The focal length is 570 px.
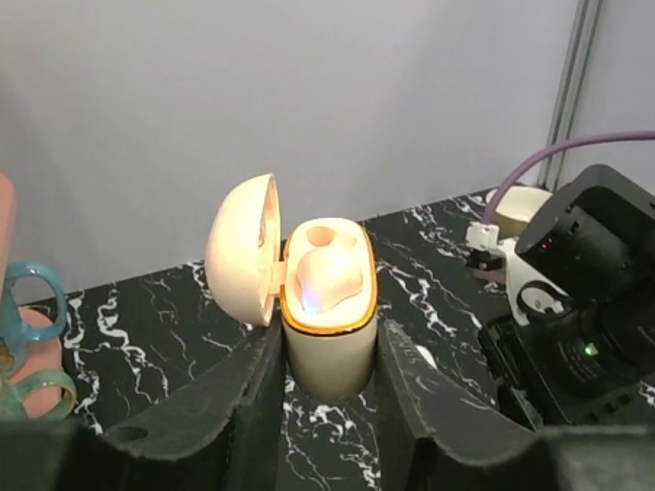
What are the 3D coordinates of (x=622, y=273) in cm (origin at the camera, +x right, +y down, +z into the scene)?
(16.2, 1.6, 30.7)

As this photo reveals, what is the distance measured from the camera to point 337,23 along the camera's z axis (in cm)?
70.5

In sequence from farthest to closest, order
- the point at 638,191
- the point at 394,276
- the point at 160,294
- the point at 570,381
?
the point at 394,276 → the point at 160,294 → the point at 570,381 → the point at 638,191

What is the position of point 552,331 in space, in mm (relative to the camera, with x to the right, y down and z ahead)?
(153, 59, 380)

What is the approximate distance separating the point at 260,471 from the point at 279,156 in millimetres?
681

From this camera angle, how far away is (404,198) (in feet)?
2.964

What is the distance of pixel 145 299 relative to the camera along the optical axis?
68.7cm

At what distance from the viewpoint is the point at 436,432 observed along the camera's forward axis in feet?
0.242

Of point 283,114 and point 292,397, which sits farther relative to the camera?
point 283,114

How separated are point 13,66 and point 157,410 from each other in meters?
0.585

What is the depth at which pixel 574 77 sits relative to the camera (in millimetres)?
932

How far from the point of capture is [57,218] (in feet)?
2.126

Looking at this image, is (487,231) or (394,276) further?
(394,276)

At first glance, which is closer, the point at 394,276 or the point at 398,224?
the point at 394,276

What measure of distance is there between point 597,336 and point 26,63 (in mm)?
563

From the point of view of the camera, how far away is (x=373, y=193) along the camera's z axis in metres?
0.867

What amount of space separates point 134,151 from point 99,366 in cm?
24.4

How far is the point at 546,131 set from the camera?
3.265 ft

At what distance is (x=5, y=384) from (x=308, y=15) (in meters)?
0.511

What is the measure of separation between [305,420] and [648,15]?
0.756 m

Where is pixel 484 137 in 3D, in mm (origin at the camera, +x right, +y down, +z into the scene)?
(257, -177, 928)

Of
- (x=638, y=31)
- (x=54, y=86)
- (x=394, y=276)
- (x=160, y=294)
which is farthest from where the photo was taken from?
(x=638, y=31)

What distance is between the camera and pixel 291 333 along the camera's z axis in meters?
0.127
